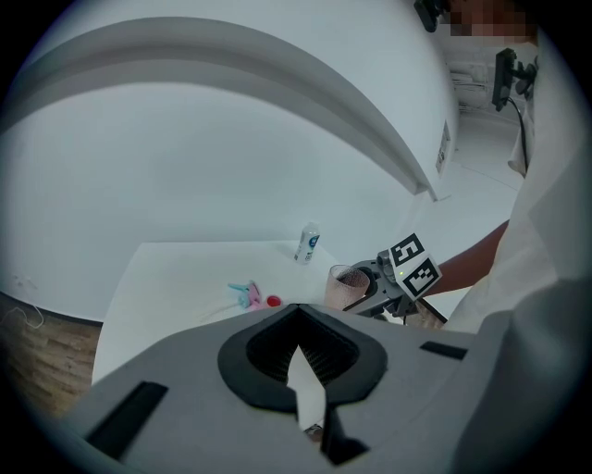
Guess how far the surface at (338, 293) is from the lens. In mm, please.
233 millimeters
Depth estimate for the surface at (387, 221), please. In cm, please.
119.4 centimeters
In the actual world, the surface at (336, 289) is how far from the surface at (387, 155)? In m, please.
1.021 meters
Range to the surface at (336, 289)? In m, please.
0.236 meters
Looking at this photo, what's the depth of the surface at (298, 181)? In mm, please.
605 millimeters
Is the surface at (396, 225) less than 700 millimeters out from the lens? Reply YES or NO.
NO
